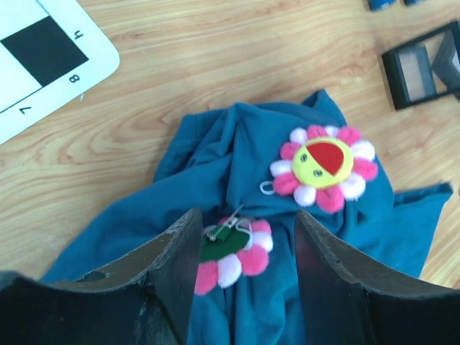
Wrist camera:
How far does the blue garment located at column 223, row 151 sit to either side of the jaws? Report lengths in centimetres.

1.8 centimetres left

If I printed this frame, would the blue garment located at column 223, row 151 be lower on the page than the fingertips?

no

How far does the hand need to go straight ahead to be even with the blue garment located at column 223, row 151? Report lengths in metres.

0.073 metres

